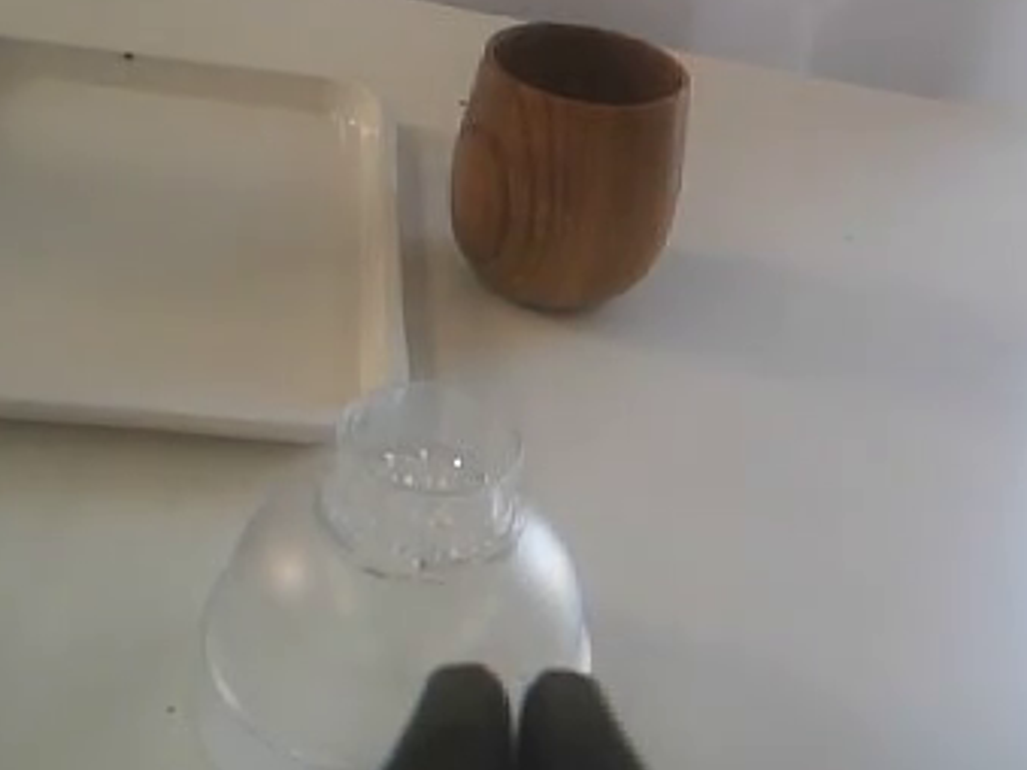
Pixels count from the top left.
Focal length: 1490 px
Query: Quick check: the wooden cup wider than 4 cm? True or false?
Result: true
